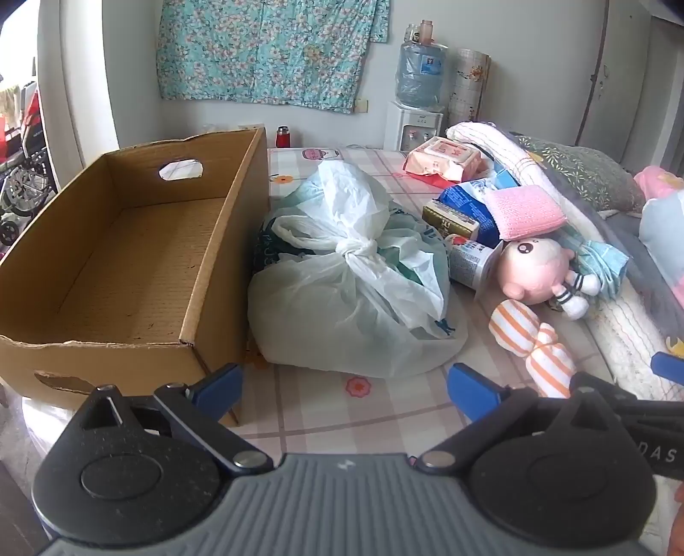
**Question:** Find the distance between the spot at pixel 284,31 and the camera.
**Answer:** 1.37m

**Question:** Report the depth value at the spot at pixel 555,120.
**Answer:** 1.72m

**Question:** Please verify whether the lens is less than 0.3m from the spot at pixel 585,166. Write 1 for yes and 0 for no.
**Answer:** 0

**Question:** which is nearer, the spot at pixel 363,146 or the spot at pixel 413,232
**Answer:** The spot at pixel 413,232

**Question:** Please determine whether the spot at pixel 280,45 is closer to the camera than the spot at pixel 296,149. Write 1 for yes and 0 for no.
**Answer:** 0

